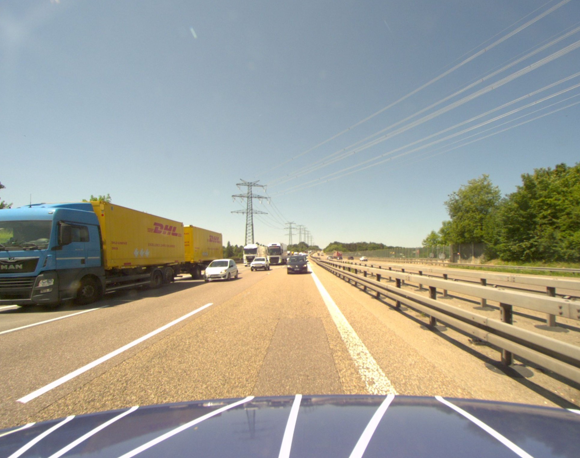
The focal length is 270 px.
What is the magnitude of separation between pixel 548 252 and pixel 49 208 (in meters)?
42.6

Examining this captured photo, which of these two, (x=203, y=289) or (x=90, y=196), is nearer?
(x=203, y=289)

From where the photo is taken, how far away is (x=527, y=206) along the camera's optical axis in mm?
31327

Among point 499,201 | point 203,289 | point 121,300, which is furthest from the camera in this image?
point 499,201

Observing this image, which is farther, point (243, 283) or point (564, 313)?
point (243, 283)

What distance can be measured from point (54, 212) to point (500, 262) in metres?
45.7

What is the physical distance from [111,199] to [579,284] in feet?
119

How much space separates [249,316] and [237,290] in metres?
6.37

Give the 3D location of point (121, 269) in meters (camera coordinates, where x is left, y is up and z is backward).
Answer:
(7.28, -1.81, -11.91)

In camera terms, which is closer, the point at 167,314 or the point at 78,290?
the point at 167,314

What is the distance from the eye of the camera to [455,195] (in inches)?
1760

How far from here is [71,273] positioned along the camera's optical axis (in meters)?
9.42

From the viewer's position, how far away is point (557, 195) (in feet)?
98.3

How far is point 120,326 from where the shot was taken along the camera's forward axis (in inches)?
271

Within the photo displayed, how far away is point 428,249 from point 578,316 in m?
52.0

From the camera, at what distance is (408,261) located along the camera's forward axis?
192ft

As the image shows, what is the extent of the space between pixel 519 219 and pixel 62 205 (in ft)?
135

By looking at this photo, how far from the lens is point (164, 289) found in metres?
15.4

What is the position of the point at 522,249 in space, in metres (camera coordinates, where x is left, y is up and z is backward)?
(-28.31, -2.58, -32.16)

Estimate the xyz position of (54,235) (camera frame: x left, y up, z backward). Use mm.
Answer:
(9087, -327, -10895)

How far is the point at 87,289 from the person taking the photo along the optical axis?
9996mm

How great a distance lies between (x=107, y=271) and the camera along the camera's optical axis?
433 inches

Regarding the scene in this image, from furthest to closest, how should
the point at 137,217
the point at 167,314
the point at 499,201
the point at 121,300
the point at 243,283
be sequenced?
1. the point at 499,201
2. the point at 243,283
3. the point at 137,217
4. the point at 121,300
5. the point at 167,314
